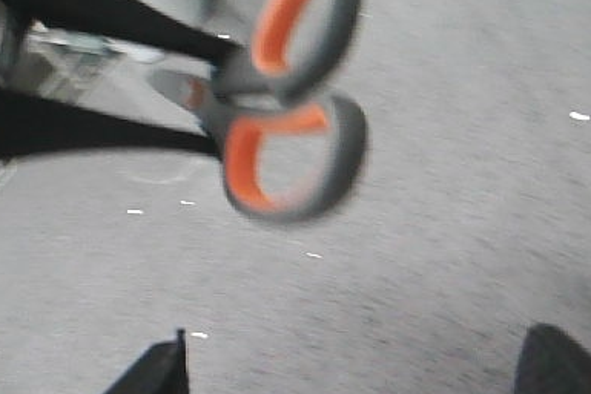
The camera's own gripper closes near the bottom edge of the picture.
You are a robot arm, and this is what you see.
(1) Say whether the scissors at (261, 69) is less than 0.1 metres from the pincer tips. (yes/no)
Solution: no
